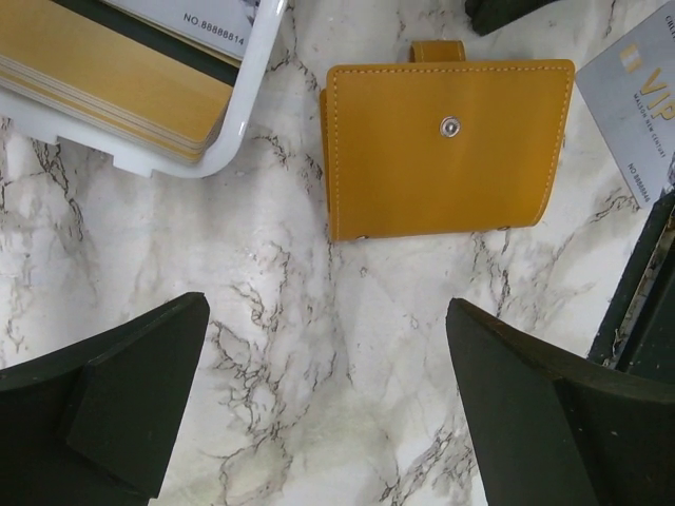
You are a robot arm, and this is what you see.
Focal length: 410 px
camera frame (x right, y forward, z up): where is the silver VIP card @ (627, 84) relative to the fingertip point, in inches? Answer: 5.8, 2.0, 4.1
